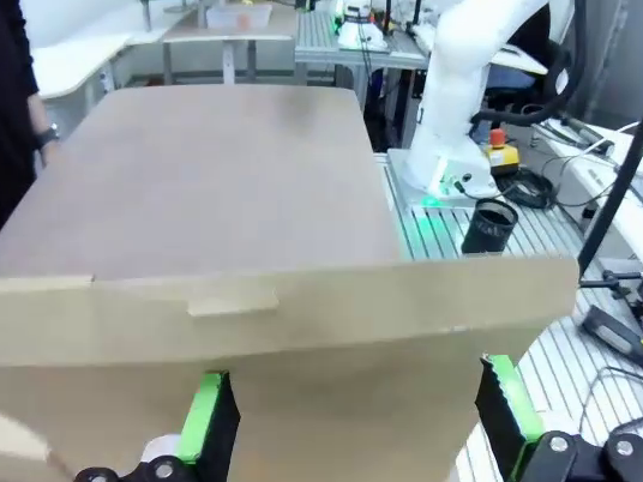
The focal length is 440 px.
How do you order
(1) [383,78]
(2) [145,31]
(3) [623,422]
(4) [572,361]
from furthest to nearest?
(1) [383,78] > (2) [145,31] > (4) [572,361] > (3) [623,422]

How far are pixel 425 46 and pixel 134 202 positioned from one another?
70.01 inches

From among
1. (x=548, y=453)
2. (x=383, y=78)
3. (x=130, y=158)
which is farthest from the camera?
(x=383, y=78)

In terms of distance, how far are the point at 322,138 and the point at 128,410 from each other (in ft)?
2.253

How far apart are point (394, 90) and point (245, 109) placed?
1958 millimetres

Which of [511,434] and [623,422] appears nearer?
[511,434]

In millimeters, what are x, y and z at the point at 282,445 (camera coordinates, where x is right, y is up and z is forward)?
(-17, -88, 173)

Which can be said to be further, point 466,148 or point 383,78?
point 383,78

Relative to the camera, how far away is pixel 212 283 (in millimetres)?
131

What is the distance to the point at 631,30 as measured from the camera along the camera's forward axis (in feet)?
8.552

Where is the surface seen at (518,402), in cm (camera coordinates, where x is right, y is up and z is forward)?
(5.7, -4.6, 11.1)

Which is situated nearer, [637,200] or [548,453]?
[548,453]

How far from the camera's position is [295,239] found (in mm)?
567

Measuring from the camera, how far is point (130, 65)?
3875mm

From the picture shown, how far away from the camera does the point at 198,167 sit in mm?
683

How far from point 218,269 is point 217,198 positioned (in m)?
0.148

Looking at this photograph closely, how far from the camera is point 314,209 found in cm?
61.9

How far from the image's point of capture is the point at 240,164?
69.7 centimetres

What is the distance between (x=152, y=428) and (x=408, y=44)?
2210 millimetres

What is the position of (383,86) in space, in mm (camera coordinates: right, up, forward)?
(385, 981, 2632)

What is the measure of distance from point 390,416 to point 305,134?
682 millimetres

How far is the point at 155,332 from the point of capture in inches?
5.07

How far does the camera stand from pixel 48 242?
0.528 m
